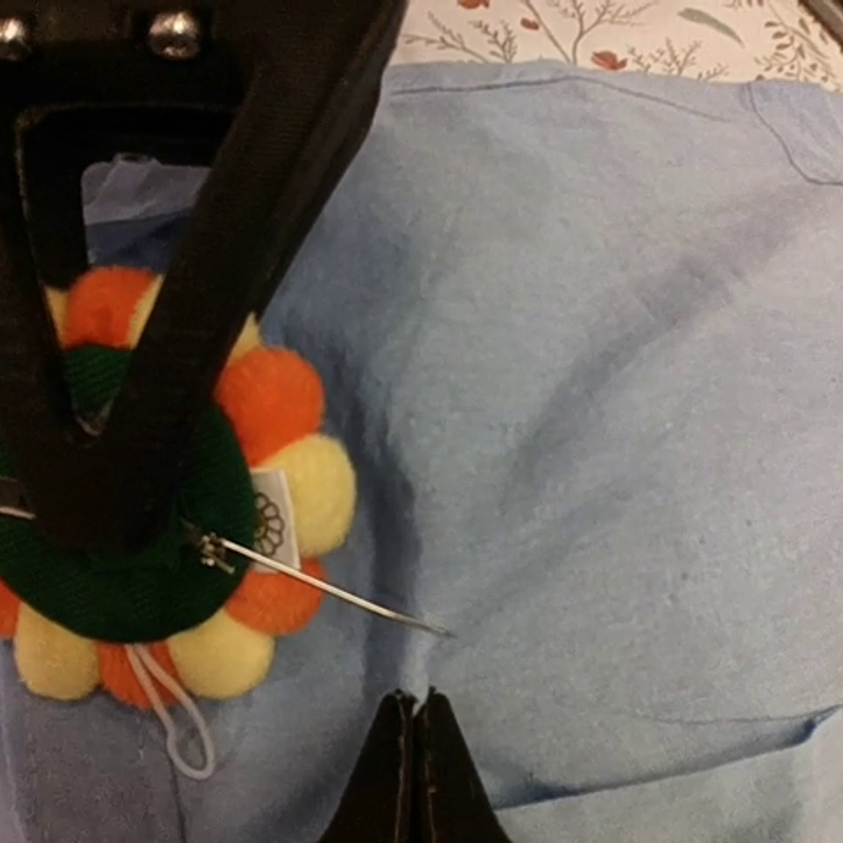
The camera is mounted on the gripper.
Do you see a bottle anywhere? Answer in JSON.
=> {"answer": false}
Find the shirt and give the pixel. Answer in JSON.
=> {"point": [647, 352]}
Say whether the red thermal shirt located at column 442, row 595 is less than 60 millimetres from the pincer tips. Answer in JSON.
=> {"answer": null}
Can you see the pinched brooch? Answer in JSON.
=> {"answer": true}
